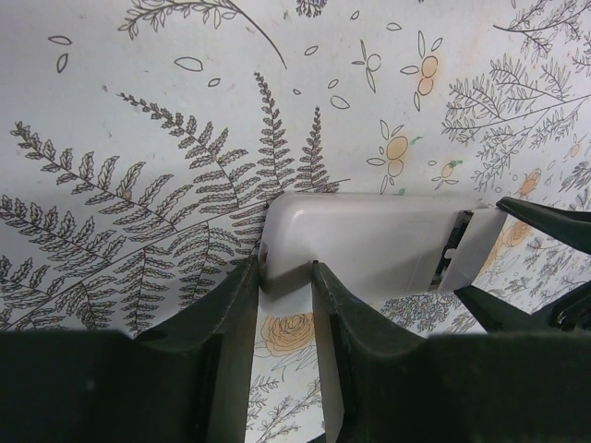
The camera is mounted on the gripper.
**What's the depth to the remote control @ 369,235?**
16 cm

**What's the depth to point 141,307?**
14 cm

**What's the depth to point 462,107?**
18 cm

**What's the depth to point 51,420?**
3 cm

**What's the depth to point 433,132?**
17 cm

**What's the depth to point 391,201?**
16 cm

